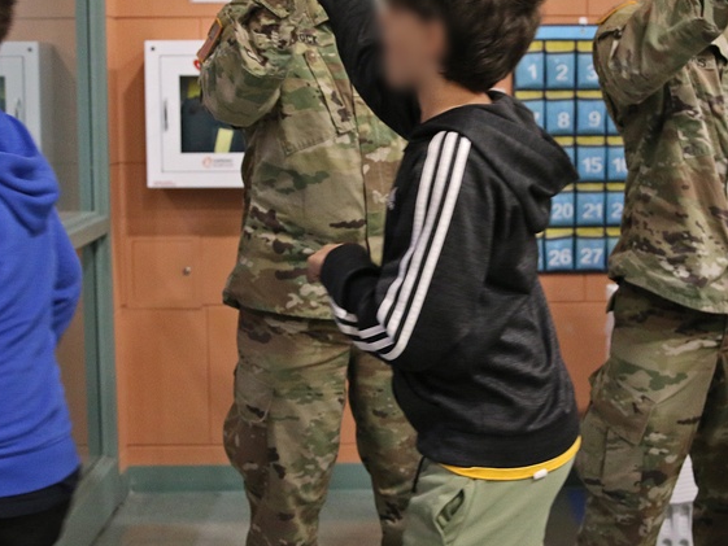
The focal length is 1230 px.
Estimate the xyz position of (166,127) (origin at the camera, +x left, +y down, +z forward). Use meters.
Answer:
(0.60, -0.44, 3.80)

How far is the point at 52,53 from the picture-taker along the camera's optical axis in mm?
3419

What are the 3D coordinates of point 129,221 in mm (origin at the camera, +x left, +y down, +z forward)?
(731, -163, 3925)

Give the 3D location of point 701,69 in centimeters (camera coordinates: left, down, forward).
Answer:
(-65, -39, 231)

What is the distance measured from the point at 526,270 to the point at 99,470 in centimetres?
233

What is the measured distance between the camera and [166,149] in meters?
3.81

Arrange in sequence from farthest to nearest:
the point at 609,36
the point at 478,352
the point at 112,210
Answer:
the point at 112,210
the point at 609,36
the point at 478,352

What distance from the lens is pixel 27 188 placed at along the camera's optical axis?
1658 mm

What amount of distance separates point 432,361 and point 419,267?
0.12m

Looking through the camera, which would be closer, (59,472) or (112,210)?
(59,472)

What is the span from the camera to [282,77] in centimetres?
227

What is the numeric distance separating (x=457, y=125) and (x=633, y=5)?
0.89 m

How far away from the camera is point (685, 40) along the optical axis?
2061 millimetres

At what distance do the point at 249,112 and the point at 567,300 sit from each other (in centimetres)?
180

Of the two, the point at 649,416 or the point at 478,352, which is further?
the point at 649,416

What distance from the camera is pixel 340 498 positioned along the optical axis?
3.92 meters

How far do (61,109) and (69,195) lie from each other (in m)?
0.24

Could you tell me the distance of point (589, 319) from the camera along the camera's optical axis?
388 centimetres

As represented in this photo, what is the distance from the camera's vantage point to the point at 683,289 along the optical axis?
7.36 ft

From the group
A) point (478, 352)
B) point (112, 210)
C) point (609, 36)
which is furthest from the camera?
point (112, 210)

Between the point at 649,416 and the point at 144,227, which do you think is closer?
the point at 649,416

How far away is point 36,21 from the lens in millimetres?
3263

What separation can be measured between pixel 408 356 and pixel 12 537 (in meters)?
0.57
